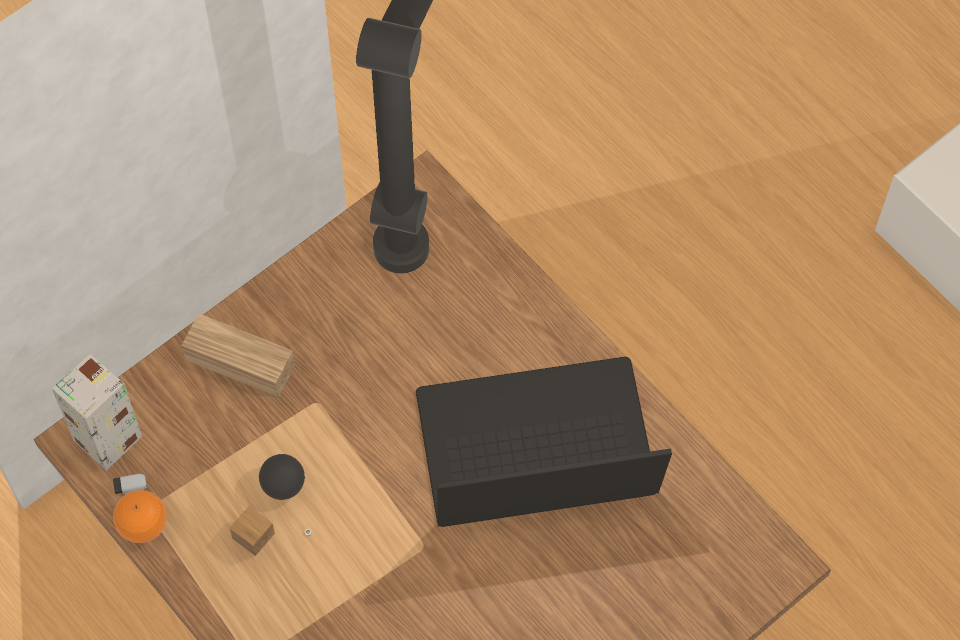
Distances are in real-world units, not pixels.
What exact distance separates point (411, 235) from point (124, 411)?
0.508 m

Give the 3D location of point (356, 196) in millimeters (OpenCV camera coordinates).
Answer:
(-242, -242, 4442)

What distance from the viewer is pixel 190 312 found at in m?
4.035

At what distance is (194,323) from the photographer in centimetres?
337.0

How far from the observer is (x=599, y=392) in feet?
11.054

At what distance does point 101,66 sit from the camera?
3239 millimetres

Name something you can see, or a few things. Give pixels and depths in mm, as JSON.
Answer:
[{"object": "cube", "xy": [252, 530], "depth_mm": 3240}, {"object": "block", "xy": [238, 355], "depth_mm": 3348}]

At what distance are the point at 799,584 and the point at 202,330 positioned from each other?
95.2cm

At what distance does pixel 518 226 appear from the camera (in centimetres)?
441.5

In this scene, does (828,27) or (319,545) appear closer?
(319,545)

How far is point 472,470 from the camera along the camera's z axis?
10.877ft

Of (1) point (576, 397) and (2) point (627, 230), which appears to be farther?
(2) point (627, 230)

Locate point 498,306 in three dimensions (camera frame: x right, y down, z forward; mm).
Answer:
(28, -21, 3443)

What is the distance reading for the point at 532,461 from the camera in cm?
332.2

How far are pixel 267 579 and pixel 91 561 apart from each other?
3.132 feet

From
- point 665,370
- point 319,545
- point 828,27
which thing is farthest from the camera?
point 828,27

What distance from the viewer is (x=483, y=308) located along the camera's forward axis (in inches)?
135.48

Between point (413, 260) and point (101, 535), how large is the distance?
1.038 metres
